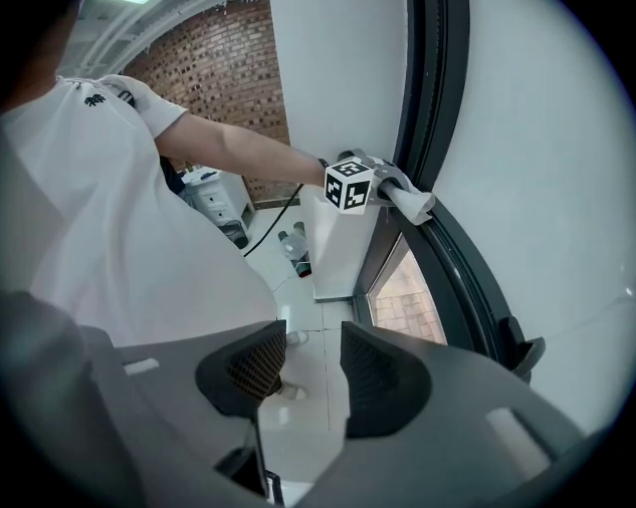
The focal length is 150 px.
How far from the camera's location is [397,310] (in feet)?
3.52

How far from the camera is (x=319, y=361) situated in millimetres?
847

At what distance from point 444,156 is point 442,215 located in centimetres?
12.8

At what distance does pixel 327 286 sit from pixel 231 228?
1154mm

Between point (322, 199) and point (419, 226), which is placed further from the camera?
point (322, 199)

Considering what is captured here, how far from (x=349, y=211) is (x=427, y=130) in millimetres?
222

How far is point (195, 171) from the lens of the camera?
1.16 meters

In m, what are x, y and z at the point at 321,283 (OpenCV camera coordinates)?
(0.017, 0.172, 0.867)

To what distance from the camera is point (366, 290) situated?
35.93 inches

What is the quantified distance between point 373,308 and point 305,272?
22.51 inches

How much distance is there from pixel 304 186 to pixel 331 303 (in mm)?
880

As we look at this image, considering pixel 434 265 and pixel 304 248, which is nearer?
pixel 434 265

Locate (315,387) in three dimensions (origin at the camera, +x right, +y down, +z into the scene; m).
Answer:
(-0.011, 0.812, 0.757)

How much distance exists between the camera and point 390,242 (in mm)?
533

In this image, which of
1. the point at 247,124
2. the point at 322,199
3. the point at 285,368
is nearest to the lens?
the point at 322,199

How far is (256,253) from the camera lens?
1386 mm

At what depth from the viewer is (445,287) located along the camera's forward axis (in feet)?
0.74

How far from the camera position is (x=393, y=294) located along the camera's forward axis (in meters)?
1.15

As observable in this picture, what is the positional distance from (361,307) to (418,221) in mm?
764

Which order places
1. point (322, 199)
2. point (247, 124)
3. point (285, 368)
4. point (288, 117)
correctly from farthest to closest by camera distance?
1. point (247, 124)
2. point (285, 368)
3. point (322, 199)
4. point (288, 117)

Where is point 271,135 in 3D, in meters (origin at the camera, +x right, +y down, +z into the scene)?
(-0.413, -1.065, 1.112)

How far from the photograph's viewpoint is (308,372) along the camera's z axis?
810 mm

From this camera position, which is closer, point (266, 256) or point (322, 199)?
point (322, 199)
